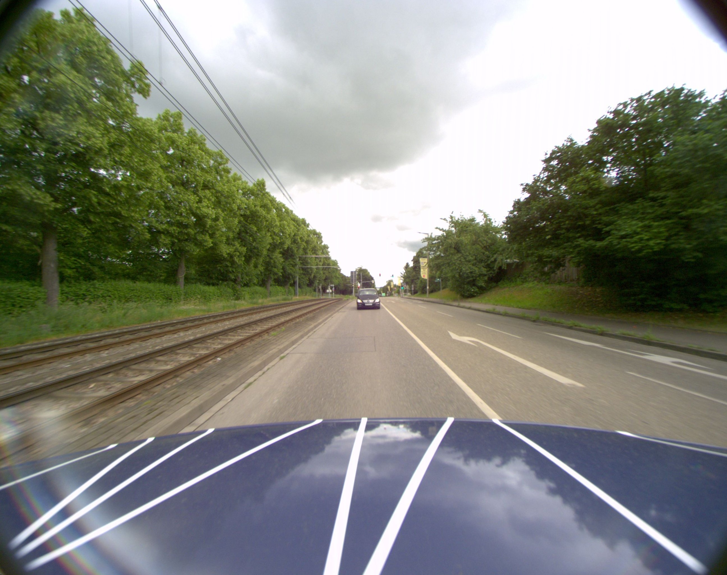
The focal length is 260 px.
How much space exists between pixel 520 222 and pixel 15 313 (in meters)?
21.2

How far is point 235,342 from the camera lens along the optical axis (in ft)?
28.1

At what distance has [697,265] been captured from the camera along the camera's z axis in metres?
8.29

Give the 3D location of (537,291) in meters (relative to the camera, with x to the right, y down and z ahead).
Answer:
(12.94, 0.06, 19.17)

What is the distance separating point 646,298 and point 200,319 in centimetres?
2086

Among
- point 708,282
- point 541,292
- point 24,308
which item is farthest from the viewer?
point 541,292

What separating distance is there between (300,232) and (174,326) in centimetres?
3194

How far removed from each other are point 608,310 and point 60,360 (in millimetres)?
20143

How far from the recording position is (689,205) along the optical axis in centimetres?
805

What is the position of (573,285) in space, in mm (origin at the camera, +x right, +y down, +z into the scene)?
(14043, -360, 17189)

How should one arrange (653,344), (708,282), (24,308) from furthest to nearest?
(24,308)
(708,282)
(653,344)

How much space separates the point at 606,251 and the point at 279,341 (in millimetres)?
11974

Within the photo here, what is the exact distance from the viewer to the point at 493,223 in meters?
27.8

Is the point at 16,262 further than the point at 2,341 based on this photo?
Yes

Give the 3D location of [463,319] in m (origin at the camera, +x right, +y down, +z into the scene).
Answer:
(4.89, 1.47, 12.69)

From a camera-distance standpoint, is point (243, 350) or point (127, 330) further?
point (127, 330)

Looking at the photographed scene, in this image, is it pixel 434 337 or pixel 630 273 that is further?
pixel 630 273

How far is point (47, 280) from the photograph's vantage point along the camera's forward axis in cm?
1345

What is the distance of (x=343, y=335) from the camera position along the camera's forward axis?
928 cm

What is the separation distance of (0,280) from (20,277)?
1.50m

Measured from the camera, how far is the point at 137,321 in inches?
450

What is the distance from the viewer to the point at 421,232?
43732mm

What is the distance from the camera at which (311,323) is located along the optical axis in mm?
11126
